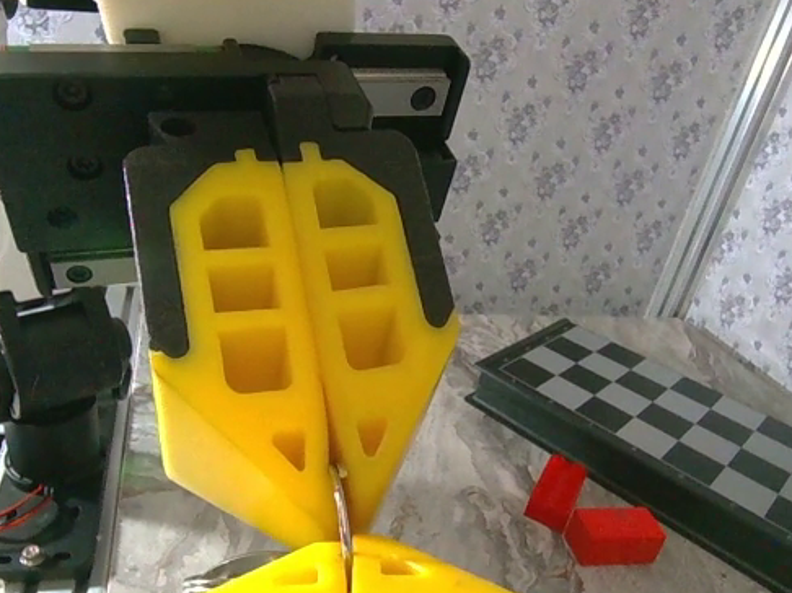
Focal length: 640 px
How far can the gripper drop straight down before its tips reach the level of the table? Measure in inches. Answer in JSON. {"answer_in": 10.7}
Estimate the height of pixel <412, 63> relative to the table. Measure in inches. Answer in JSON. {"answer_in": 13.1}
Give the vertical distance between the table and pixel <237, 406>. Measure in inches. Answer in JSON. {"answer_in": 11.5}
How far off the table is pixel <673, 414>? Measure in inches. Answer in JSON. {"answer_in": 1.7}
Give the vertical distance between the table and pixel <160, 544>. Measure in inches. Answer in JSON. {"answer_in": 0.0}
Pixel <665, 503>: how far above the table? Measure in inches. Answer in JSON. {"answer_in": 0.7}
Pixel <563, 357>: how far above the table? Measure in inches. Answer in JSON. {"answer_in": 1.6}
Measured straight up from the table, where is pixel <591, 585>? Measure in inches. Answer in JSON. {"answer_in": 0.0}
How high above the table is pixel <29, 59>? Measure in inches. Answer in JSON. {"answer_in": 12.9}
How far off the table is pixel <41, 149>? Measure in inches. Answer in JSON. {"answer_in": 12.3}
